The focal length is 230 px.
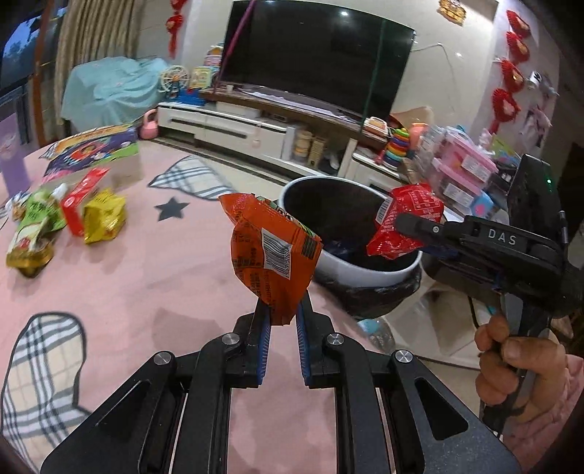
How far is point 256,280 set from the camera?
9.8 centimetres

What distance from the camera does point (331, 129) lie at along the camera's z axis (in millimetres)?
1098

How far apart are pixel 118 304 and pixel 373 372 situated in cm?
19.1

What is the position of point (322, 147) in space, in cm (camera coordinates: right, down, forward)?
(23.1, -53.3, 119.9)

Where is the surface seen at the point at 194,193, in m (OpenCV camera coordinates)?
(-0.114, -0.061, 0.276)

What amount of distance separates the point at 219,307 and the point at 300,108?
4.118 feet

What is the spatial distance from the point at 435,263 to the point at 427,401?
0.42 metres

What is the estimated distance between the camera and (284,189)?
276 millimetres

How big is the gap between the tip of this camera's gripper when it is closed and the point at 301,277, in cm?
4.0

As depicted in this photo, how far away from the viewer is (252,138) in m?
1.25

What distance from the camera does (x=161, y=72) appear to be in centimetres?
119.9

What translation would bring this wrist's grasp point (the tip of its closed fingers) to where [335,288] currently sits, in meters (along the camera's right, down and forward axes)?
(0.050, 0.011, 0.073)

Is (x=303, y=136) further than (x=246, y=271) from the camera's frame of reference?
Yes

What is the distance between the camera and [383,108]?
39.89 inches

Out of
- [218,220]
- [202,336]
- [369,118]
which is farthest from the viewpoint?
[369,118]

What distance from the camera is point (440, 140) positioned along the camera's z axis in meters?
0.56

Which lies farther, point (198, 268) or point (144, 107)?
point (144, 107)

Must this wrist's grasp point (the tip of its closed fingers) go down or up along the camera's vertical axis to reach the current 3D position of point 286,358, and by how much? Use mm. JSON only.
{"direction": "down", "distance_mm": 55}

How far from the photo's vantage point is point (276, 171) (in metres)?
1.34

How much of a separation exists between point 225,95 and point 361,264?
4.443 feet

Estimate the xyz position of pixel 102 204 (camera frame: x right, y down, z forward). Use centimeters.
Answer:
(-18.1, -3.6, 17.2)

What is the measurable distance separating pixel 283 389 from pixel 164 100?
6.476ft

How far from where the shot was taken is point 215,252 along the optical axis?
21.6 centimetres

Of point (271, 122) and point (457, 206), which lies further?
point (271, 122)

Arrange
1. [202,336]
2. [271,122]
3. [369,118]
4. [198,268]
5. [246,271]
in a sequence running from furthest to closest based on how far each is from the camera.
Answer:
[271,122], [369,118], [198,268], [202,336], [246,271]

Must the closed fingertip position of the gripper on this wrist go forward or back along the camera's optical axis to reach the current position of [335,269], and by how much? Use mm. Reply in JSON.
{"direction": "forward", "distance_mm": 71}

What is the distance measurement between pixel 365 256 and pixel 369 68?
3.804 feet
